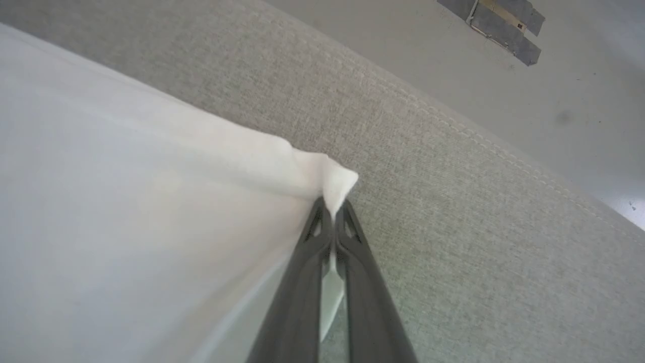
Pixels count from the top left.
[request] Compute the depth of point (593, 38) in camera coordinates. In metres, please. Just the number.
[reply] 0.515
